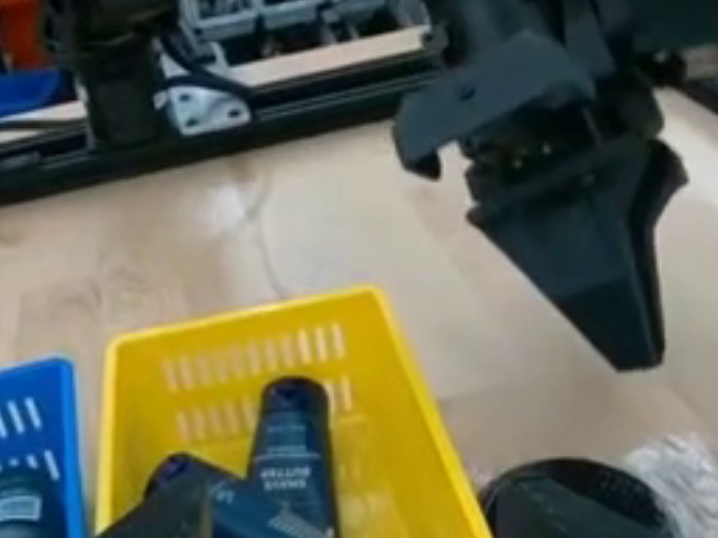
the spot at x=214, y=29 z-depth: 2.13 meters
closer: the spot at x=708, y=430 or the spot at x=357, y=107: the spot at x=708, y=430
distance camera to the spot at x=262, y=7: 2.16 meters
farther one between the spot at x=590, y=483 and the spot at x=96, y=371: the spot at x=96, y=371
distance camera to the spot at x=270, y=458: 0.33 meters
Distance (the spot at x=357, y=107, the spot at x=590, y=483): 0.39 meters
